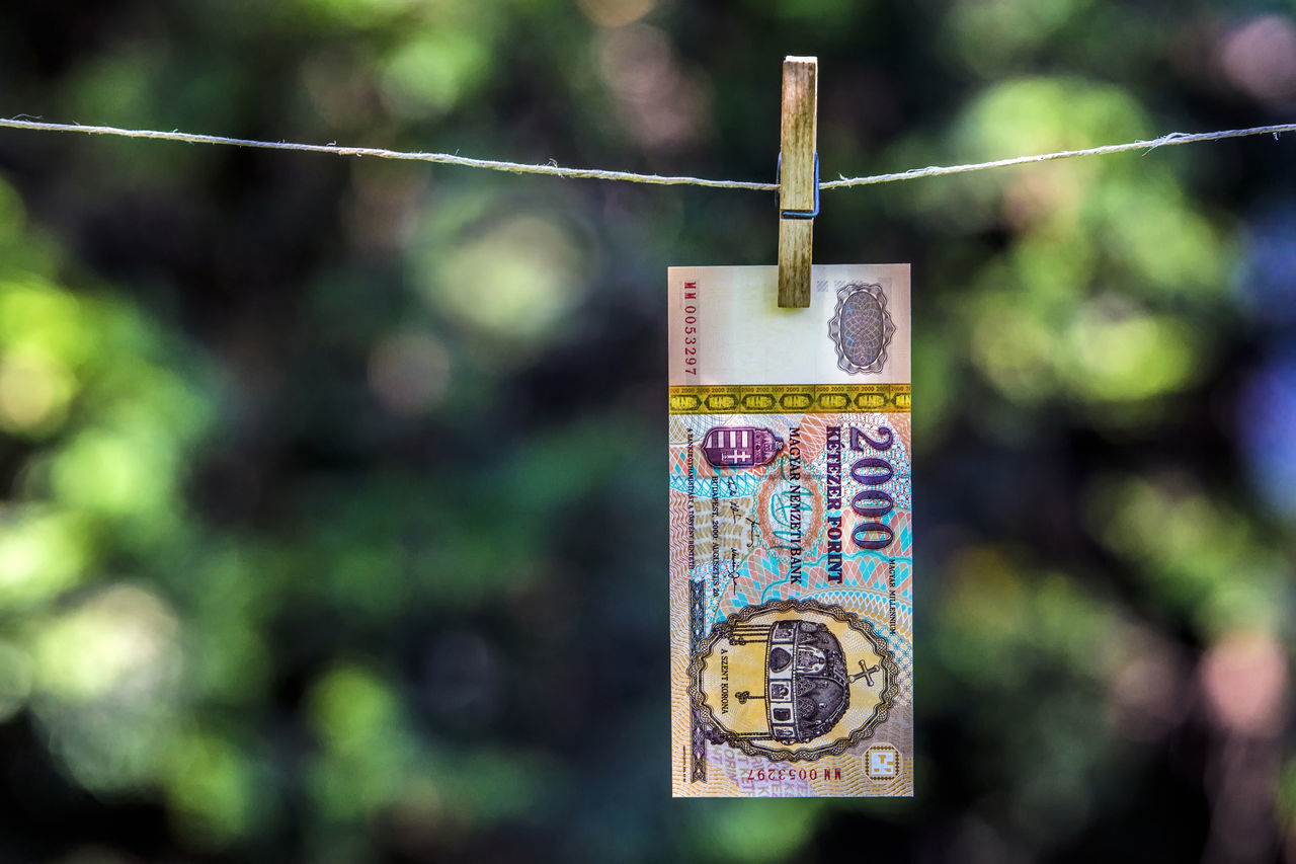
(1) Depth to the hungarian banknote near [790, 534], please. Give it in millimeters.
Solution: 344 millimeters
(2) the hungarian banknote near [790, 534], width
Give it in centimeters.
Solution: 7.1 centimeters
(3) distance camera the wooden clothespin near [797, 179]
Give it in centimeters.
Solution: 30.5 centimeters
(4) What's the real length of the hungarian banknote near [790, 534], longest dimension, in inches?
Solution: 6.2 inches
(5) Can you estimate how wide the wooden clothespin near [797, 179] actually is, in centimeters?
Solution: 1.0 centimeters
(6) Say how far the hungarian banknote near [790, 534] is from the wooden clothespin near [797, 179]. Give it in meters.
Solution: 0.105 meters
